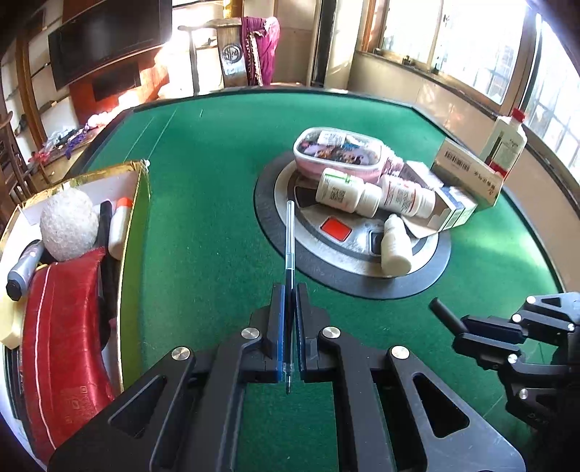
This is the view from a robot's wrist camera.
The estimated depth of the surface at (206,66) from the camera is 0.78 m.
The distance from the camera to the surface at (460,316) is 0.15 m.
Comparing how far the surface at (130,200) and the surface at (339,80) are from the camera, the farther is the surface at (339,80).
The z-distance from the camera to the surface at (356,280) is 0.17 m.
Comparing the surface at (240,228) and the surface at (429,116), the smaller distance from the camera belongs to the surface at (240,228).
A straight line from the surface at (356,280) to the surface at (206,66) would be 1.12 m long.
